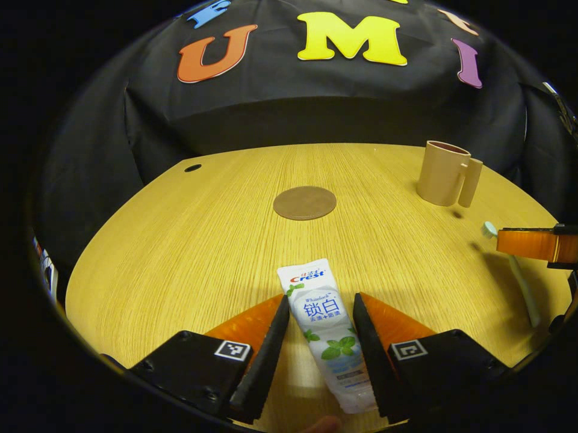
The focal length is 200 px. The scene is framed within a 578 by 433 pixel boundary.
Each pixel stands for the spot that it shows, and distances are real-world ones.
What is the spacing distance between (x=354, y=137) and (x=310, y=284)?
0.57 metres

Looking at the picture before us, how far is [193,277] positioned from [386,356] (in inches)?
7.77

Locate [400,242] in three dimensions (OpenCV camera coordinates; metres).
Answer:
(0.126, 0.033, 0.191)

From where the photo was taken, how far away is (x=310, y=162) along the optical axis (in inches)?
17.50

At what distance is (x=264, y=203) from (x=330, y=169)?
181mm

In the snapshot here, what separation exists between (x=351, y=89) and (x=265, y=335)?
2.157 ft

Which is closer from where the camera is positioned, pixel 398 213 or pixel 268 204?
pixel 398 213

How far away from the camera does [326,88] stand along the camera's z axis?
45.8 cm

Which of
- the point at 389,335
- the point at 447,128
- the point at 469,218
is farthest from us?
the point at 447,128

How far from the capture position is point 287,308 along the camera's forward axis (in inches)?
5.13

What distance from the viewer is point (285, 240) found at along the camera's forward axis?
0.724ft

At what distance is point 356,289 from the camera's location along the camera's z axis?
153 millimetres

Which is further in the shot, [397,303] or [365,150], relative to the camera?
[365,150]

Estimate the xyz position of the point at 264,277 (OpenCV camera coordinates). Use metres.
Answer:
(-0.026, 0.067, 0.180)

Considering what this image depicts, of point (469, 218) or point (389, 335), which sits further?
point (469, 218)

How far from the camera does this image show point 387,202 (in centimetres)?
26.4

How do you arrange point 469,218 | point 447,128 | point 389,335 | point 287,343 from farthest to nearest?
point 447,128 > point 469,218 > point 287,343 > point 389,335

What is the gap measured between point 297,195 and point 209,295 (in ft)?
0.69

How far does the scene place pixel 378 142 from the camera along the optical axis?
0.56 meters

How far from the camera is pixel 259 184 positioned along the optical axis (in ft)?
1.19

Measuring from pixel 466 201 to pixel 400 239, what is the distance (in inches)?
5.24

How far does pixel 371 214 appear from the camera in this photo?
0.24 metres

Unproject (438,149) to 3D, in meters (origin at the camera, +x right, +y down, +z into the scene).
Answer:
(0.195, -0.108, 0.188)
